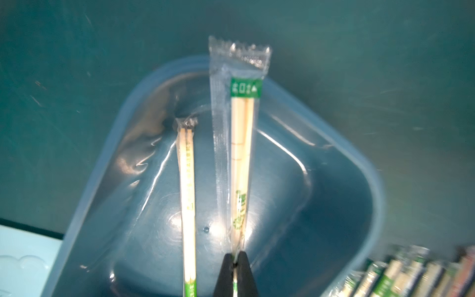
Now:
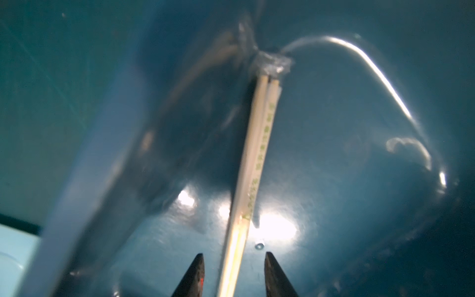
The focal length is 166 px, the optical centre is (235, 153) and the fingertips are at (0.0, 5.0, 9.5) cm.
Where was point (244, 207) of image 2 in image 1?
[187, 201]
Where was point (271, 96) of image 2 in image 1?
[187, 137]
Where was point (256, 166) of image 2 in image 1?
[187, 176]
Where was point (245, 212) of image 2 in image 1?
[188, 204]
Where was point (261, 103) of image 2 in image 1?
[182, 141]
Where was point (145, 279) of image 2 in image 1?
[132, 266]
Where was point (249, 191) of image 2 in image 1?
[187, 191]
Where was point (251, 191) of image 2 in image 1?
[188, 191]
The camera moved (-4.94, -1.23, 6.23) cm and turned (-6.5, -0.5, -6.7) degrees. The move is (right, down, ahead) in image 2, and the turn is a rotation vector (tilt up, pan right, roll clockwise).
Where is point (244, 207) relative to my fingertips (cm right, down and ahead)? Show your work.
Same point in image 1: (187, 201)
Lens distortion: small
Corrected for the turn = (187, 201) rotated by (6.5, 0.5, 6.7) degrees = (186, 175)
Parallax in x = 186 - 244 = -58 px
Pixels from centre = 186 - 235 = -49 px
Depth = (focal length * move right - pixels from centre * move ahead) / parallax = (166 * (-4.94) - (-49) * 6.23) / (-58) = (-820.04 - (-305.27)) / (-58) = -514.77 / (-58) = 8.9 cm
Right of the camera ~ 0.5 cm
Down from the camera ~ 2.7 cm
Offset = (right, down, depth) - fingertips = (0.5, 2.7, 8.9) - (0.0, 5.0, 9.5) = (0.5, -2.3, -0.6) cm
Would closing now pinch that exact spot? no
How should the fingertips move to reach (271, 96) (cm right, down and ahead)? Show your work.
Same point in image 1: (187, 137)
Lens distortion: small
Corrected for the turn = (187, 137) rotated by (6.5, 0.5, 6.7) degrees = (191, 112)
Parallax in x = 191 - 271 = -80 px
Pixels from centre = 191 - 235 = -44 px
Depth = (focal length * move right - pixels from centre * move ahead) / parallax = (166 * (-4.94) - (-44) * 6.23) / (-80) = (-820.04 - (-274.12)) / (-80) = -545.92 / (-80) = 6.8 cm
Right of the camera = (x - centre x) * depth / focal length = (271 - 235) * 6.8 / 166 = 1.5 cm
Down from the camera = (y - centre y) * depth / focal length = (96 - 153) * 6.8 / 166 = -2.3 cm
Offset = (right, down, depth) - fingertips = (1.5, -2.3, 6.8) - (0.0, 5.0, 9.5) = (1.5, -7.3, -2.7) cm
Would closing now pinch that exact spot? no
